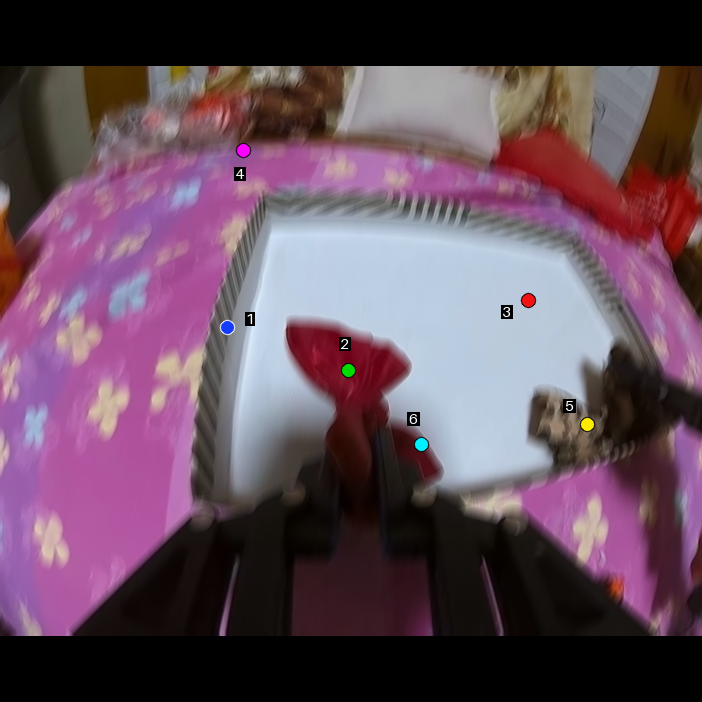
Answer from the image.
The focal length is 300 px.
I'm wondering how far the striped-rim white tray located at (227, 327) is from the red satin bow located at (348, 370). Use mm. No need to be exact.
73 mm
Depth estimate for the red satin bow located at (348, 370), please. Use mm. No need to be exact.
142 mm
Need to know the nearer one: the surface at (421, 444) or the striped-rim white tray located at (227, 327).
The surface at (421, 444)
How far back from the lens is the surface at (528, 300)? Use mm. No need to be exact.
219 mm
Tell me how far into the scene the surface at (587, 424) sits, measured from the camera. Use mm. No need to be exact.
133 mm
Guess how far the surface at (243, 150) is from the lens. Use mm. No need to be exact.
406 mm
